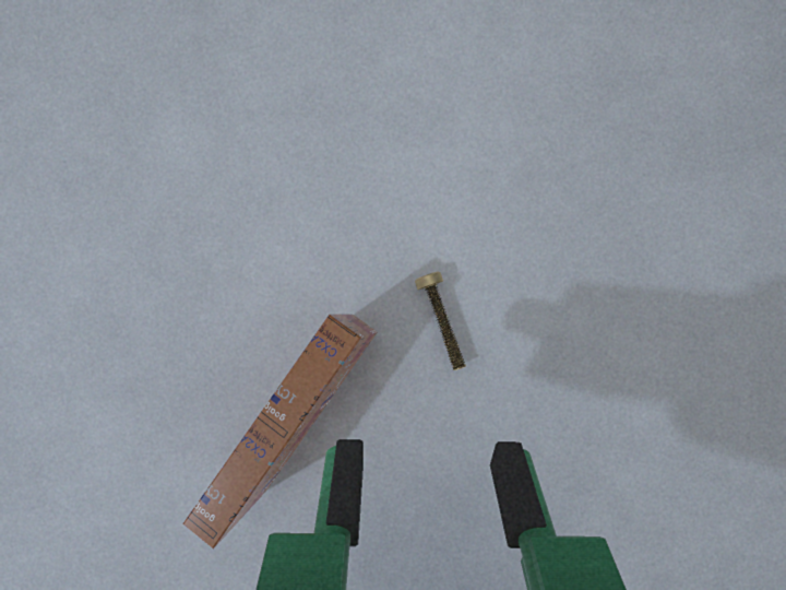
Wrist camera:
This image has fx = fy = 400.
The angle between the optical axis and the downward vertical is 6°.
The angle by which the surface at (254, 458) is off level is 0°.
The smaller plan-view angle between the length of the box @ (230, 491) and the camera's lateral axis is 55°.
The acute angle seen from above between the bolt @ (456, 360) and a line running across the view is 71°.
